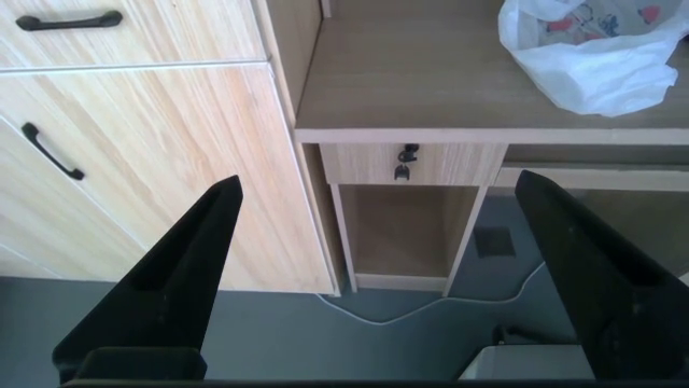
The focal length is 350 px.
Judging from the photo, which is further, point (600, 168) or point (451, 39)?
point (451, 39)

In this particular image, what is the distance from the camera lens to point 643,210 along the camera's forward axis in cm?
79.3

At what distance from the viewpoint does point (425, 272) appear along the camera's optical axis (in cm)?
84.9

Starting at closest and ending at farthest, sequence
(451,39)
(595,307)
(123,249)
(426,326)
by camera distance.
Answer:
(595,307) → (451,39) → (123,249) → (426,326)

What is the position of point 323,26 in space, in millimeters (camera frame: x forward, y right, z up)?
(602, -31, 294)

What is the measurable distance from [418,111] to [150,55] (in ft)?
1.036

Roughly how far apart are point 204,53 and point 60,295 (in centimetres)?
96.1

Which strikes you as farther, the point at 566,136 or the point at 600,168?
the point at 600,168

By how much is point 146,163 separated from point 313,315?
56.4cm

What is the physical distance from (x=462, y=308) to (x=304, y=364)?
0.412 m

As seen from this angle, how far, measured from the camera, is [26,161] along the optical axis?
550mm

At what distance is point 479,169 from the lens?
19.77 inches

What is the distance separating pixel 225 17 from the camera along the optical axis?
1.133ft

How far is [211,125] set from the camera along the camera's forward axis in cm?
45.9

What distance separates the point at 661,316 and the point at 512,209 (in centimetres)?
104.4

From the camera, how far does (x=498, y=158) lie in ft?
1.581

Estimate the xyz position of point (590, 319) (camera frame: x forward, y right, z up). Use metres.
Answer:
(0.092, 0.064, -0.031)

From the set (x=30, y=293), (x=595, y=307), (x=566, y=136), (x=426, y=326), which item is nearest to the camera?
(x=595, y=307)

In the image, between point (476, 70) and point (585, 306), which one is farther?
point (476, 70)

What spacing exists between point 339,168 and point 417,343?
54.6cm

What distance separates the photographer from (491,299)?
904mm

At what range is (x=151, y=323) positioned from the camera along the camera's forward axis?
7.7 cm

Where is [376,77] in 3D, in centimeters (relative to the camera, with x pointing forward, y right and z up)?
(50.6, 4.9, 17.5)
